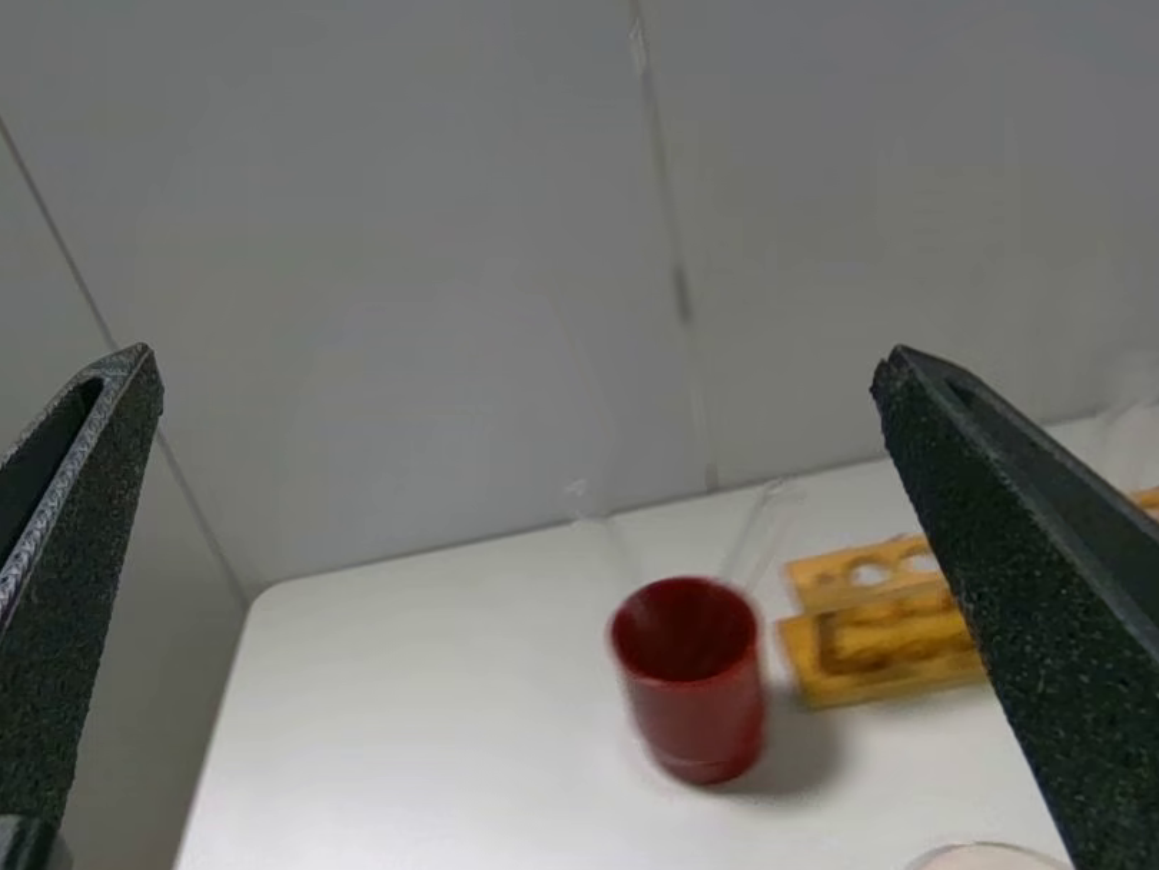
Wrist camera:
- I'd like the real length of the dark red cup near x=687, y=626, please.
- I'd put the dark red cup near x=687, y=626 at 11.1 centimetres.
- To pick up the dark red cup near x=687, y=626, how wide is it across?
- I'd put it at 7.3 centimetres.
